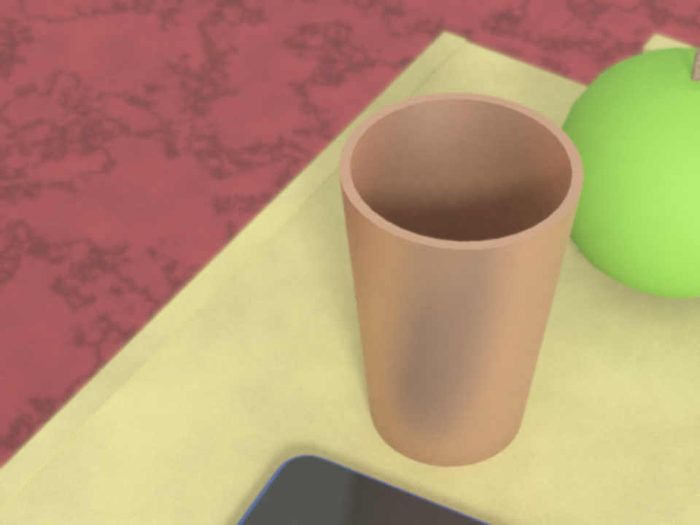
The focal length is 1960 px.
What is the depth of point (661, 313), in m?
0.62
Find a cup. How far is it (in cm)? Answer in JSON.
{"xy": [450, 296], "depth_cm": 51.2}
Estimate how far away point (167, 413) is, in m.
0.58
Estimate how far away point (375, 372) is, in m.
0.56
